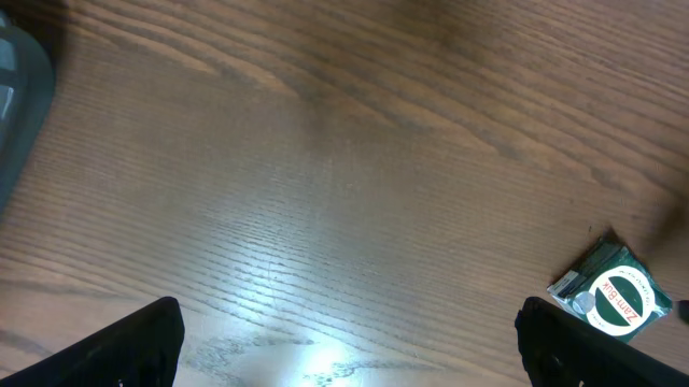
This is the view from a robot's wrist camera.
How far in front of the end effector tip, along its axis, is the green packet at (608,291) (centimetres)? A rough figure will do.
~14 cm
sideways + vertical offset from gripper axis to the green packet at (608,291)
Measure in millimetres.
203 mm right; 113 mm down
